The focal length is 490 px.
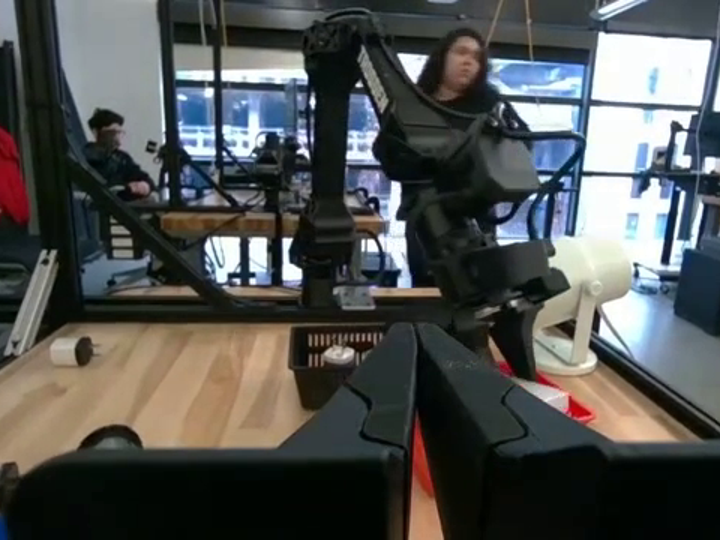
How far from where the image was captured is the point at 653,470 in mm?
35

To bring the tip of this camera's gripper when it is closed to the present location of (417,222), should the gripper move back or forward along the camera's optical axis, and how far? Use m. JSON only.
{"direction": "forward", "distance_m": 0.349}

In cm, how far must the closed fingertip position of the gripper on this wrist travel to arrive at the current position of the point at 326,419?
4.8

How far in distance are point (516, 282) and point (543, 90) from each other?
4274 millimetres

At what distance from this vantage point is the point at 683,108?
4.16 m

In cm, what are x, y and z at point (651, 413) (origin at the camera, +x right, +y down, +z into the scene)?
(30.3, 14.9, 49.6)

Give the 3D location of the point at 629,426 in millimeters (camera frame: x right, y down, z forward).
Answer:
(265, 154, 471)

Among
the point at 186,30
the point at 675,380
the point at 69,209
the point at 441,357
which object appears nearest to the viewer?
the point at 441,357

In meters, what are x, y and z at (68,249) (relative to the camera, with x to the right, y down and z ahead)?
(-0.403, -0.028, 0.686)

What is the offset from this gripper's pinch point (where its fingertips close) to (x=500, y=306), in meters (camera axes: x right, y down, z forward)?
(0.114, 0.016, 0.334)

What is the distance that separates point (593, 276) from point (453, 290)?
0.23 meters

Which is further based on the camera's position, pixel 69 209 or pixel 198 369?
pixel 69 209

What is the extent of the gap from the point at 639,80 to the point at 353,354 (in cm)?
464.9

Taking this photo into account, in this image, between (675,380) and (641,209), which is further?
(641,209)

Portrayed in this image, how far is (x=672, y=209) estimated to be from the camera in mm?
3651

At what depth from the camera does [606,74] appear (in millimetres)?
4096

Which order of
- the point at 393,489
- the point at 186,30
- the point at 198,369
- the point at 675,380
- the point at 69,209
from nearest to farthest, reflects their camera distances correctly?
1. the point at 393,489
2. the point at 198,369
3. the point at 69,209
4. the point at 675,380
5. the point at 186,30

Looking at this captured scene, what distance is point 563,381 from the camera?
563mm

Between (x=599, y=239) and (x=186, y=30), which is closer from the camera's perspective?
(x=599, y=239)

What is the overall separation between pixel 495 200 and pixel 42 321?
625 mm

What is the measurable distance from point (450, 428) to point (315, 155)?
0.63 meters

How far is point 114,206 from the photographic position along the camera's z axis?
2.217 feet

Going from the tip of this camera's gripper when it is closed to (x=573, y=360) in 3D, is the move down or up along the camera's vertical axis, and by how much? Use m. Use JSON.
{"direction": "down", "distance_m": 0.091}

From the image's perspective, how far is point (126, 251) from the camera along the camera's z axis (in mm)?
1783

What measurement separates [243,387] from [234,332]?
16.9cm

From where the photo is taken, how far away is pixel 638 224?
413.8cm

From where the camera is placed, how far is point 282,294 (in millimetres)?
814
